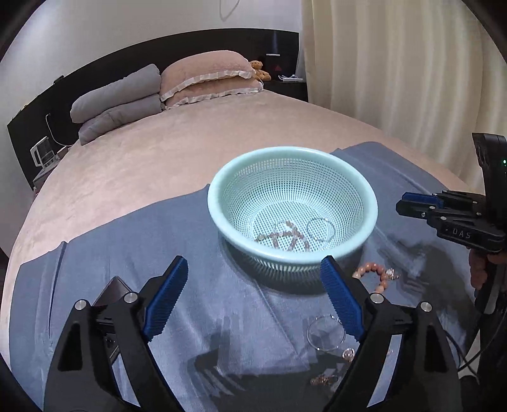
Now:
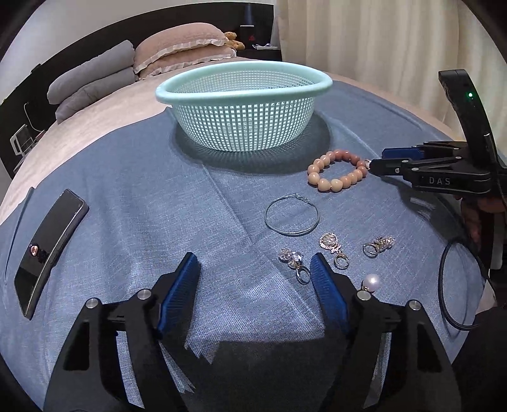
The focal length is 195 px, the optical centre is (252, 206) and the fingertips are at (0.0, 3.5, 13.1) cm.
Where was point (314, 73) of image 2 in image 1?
[358, 179]
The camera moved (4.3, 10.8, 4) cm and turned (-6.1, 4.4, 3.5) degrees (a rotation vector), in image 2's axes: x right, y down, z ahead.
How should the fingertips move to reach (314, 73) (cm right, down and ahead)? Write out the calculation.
In image 1: (358, 179)
Lens distortion: too large to triangulate
Depth ≈ 19.9 cm
Right of the camera ≈ 8.0 cm
Down from the camera ≈ -17.1 cm
Offset = (right, down, depth) − fingertips = (8.0, -17.1, 19.9) − (0.0, 3.5, 13.1) = (8.0, -20.6, 6.8) cm
Between the fingers? no
